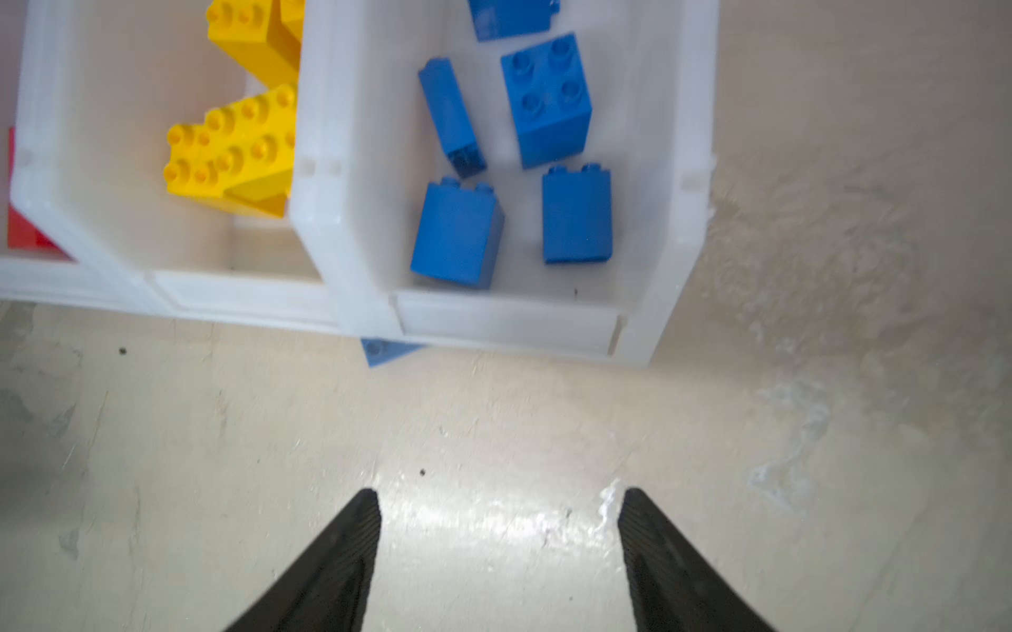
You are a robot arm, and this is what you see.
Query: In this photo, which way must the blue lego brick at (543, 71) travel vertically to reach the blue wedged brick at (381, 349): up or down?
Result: down
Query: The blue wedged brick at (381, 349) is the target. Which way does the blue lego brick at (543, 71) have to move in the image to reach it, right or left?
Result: left
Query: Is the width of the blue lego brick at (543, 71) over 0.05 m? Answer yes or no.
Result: No
